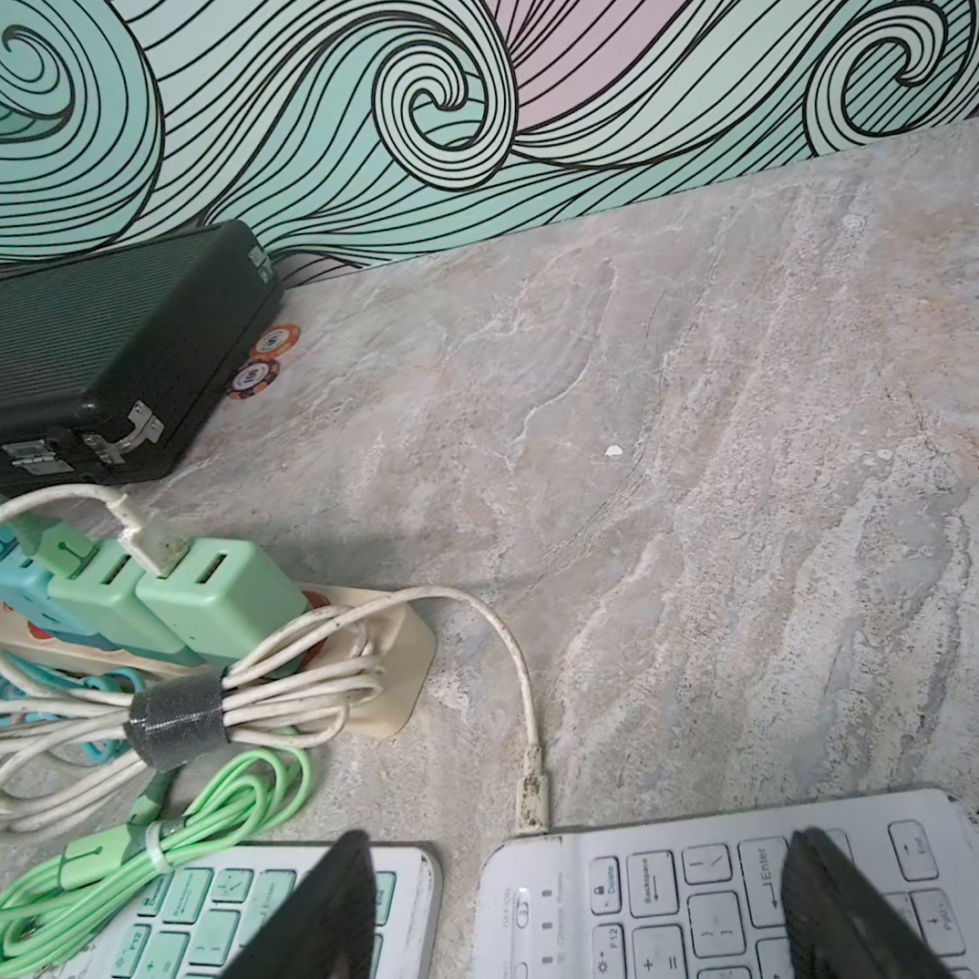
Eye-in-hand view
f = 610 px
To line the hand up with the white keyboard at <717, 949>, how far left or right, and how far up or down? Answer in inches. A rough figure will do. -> 2 inches to the right; 4 inches down
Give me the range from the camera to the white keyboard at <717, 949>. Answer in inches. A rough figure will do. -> 7 inches
